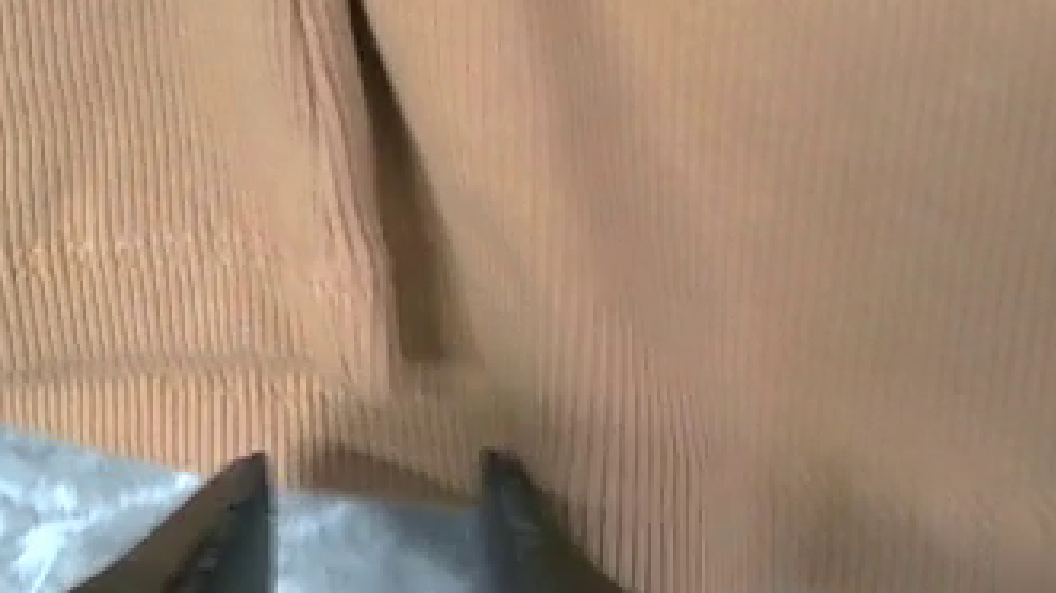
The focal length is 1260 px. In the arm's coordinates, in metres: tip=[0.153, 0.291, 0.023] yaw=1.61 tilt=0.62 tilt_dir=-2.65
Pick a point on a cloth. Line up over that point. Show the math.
Cloth: pixel (776, 58)
Going straight down, the gripper lands at: (396, 461)
Gap right in the picture ≈ 0.042 m
Gap up in the picture ≈ 0.051 m
Picture right, in the arm's axes = (cos(yaw), sin(yaw)) = (cos(1.61), sin(1.61)) = (-0.039, 0.999)
Picture up, in the arm's axes = (-sin(yaw), cos(yaw)) = (-0.999, -0.039)
Move = gap right × picture right + gap up × picture up = 0.042 × (-0.039, 0.999) + 0.051 × (-0.999, -0.039) = (-0.053, 0.040) m
Goal = tip + move = (0.153, 0.291) + (-0.053, 0.040) = (0.100, 0.331) m
Length of the move = √((-0.053)² + 0.040²) = 0.066 m
Lined up to begin with (within 0.02 m)? 0.066 ≥ 0.02, so no
